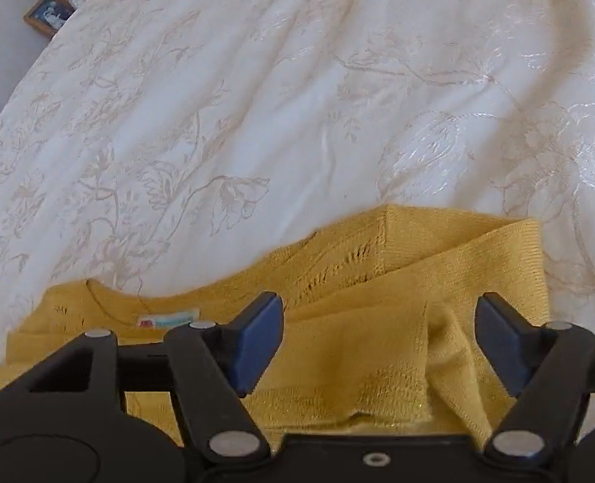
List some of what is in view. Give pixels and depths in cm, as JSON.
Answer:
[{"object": "sweater", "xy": [361, 285], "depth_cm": 22.1}]

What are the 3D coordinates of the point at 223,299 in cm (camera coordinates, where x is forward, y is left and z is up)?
(28.3, 4.4, -3.5)

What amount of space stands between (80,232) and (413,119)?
1.060ft

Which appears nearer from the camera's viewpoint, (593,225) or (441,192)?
(593,225)

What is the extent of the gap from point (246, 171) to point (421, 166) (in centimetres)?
12.7

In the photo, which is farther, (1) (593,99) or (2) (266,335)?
(1) (593,99)

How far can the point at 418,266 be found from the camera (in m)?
0.208

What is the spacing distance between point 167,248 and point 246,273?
89 millimetres

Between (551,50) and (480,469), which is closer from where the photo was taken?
(480,469)

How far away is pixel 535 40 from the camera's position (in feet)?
0.832

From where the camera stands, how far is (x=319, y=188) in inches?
11.03

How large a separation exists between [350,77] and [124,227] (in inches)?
8.64

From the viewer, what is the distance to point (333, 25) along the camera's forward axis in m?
0.377

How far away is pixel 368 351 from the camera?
0.614 feet

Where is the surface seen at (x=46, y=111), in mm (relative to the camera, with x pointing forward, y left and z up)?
(709, 430, 201)

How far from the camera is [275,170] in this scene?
0.309 metres

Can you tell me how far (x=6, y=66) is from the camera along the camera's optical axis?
1509 mm

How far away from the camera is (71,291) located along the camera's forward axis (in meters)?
0.369
